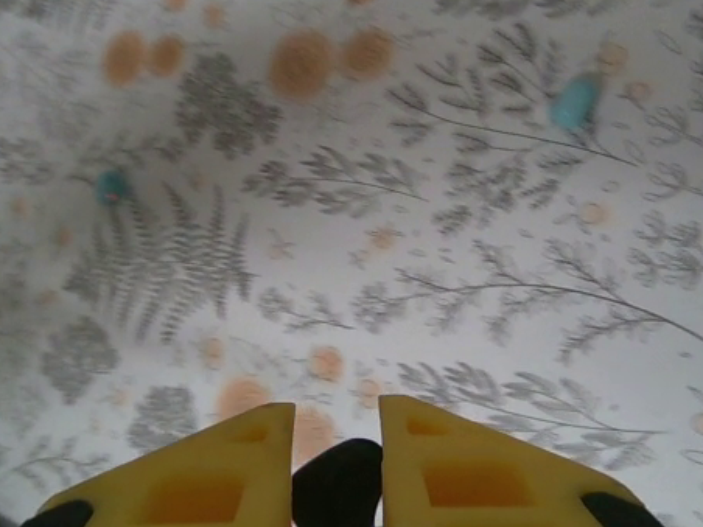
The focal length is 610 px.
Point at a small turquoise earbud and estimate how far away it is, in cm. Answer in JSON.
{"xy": [574, 104], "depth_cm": 25.3}
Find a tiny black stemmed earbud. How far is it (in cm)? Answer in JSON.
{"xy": [338, 496], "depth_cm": 9.2}
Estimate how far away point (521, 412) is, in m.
0.26
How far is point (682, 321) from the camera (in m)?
0.23
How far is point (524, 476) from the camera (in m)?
0.07
